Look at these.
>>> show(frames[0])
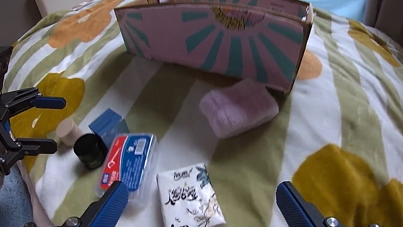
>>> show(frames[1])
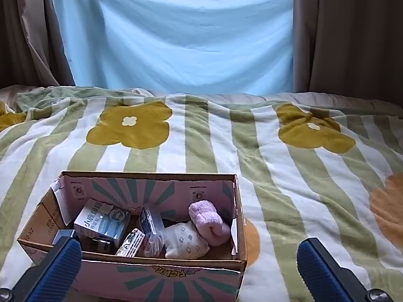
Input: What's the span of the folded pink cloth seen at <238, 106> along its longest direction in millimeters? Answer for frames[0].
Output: 75 millimetres
